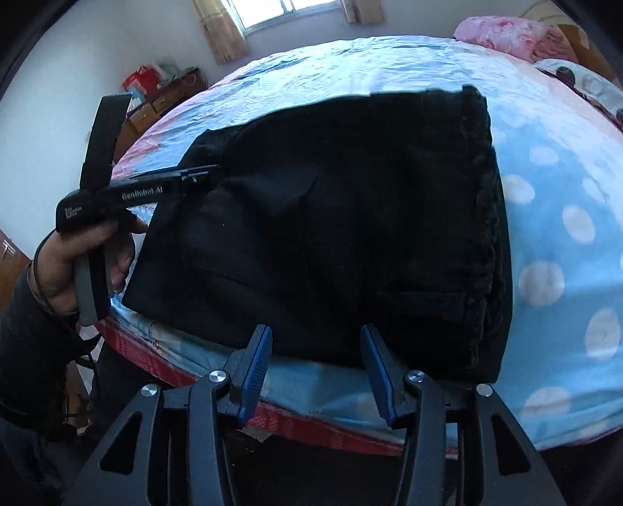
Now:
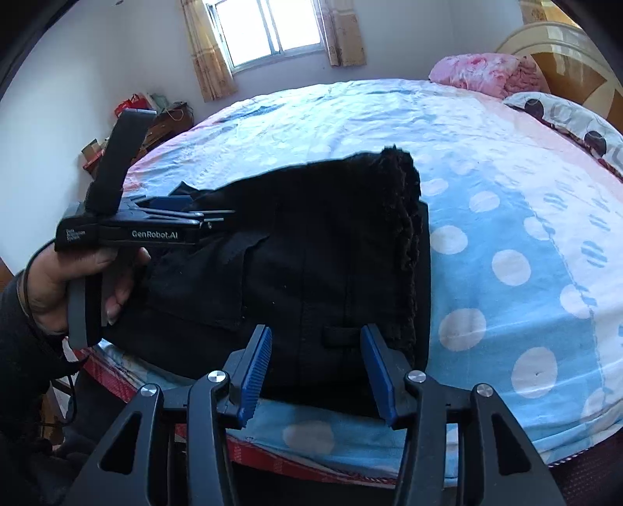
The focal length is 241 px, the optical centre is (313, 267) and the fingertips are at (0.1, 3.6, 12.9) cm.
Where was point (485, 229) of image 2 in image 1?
[549, 183]
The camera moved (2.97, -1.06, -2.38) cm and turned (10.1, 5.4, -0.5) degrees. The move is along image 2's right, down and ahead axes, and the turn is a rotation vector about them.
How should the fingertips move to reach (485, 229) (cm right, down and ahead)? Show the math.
In image 1: (549, 183)
Lens distortion: too large to triangulate
Estimated depth: about 15.0 cm
Right of the camera: about 13.4 cm
Down from the camera: about -3.0 cm
Offset = (right, down, depth) - fingertips = (13.4, -3.0, 15.0) - (0.1, 3.6, 12.9) = (13.3, -6.6, 2.1) cm
Between the fingers? no
